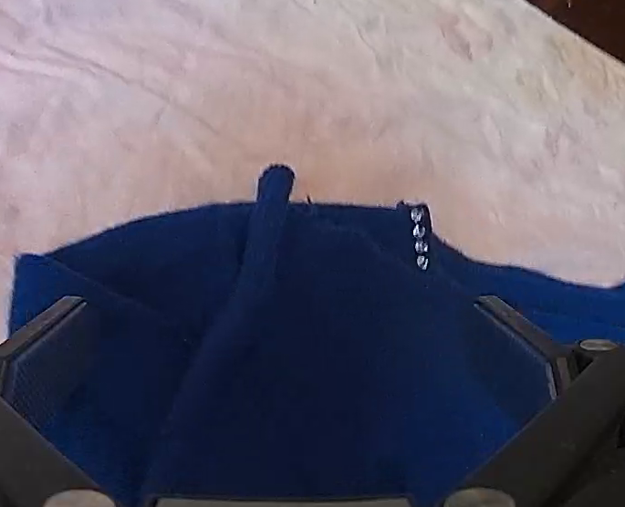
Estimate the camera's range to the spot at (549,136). 41.9 cm
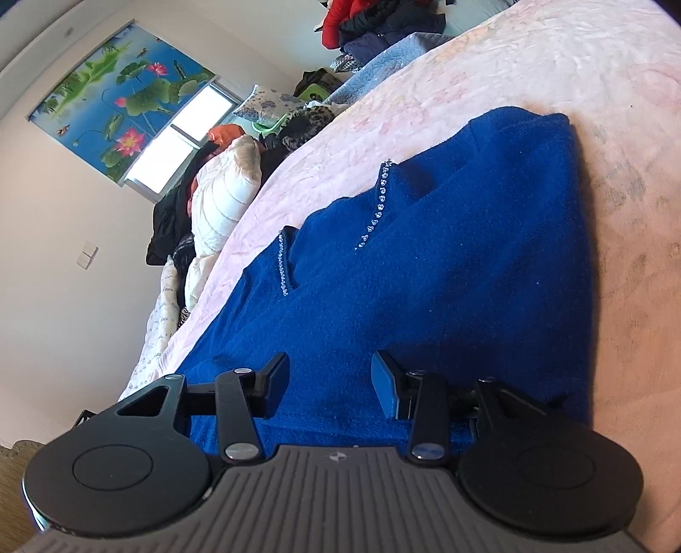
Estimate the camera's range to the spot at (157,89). 184.8 cm
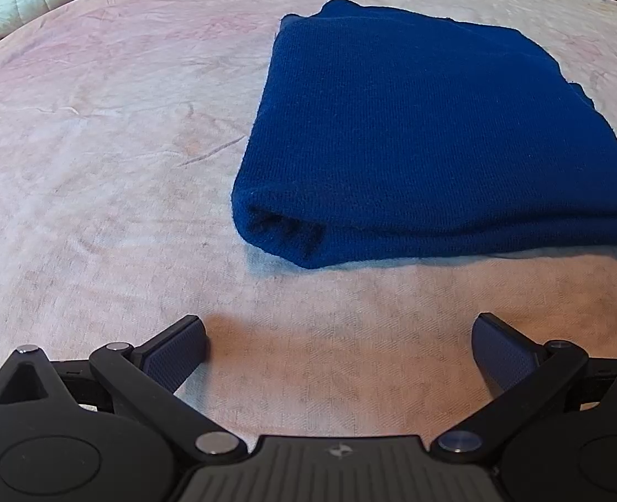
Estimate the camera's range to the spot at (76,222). 19.8 cm
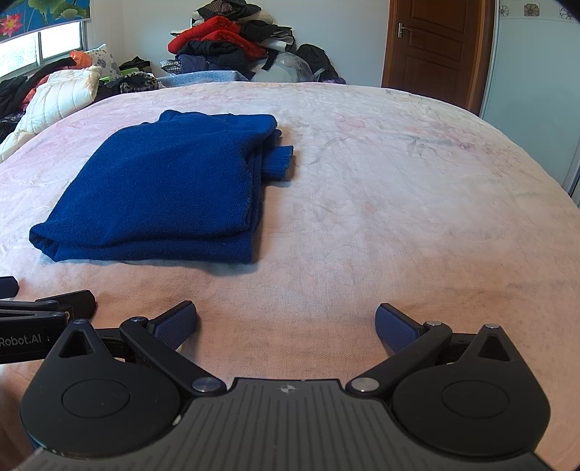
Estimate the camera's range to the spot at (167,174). 20.1 cm
